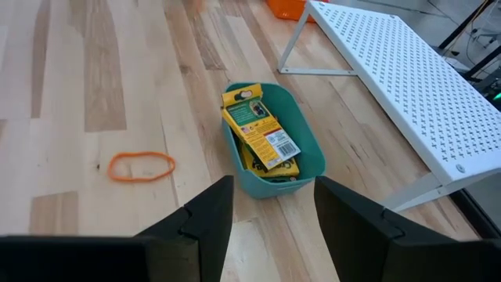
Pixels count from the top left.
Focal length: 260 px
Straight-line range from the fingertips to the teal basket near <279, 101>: 28.2 centimetres.
